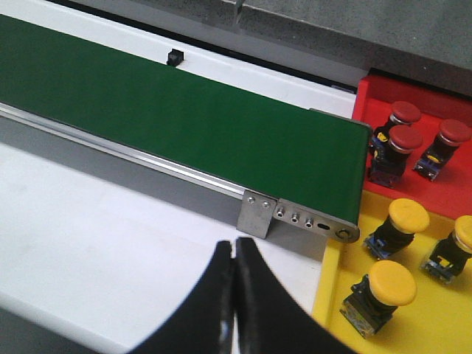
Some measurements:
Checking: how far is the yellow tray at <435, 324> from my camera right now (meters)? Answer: approximately 0.348 meters
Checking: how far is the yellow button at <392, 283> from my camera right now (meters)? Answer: approximately 0.290 meters
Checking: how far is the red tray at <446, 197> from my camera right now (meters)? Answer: approximately 0.462 meters
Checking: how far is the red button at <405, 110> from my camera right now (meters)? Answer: approximately 0.449 meters
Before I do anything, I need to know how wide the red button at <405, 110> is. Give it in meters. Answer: approximately 0.034 meters
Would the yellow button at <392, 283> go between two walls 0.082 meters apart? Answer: yes
